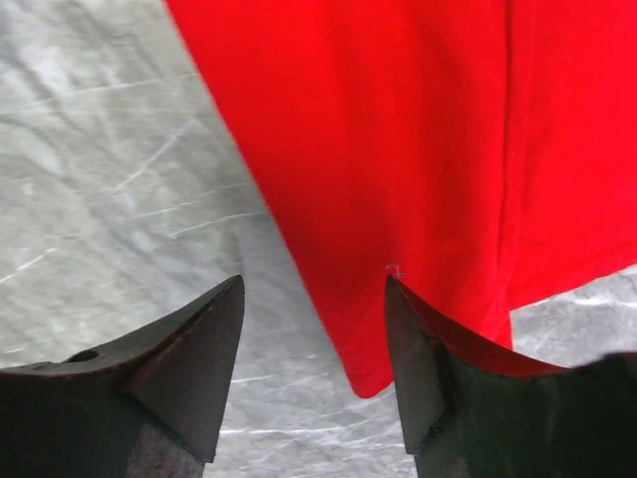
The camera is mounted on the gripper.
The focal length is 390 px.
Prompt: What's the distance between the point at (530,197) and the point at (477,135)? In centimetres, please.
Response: 4.2 centimetres

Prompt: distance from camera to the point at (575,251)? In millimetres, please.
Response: 178 millimetres

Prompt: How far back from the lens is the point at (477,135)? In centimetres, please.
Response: 13.1 centimetres

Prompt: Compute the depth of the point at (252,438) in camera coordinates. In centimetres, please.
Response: 21.9 centimetres

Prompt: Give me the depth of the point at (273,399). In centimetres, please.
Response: 20.3 centimetres

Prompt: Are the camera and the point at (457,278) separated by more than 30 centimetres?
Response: No

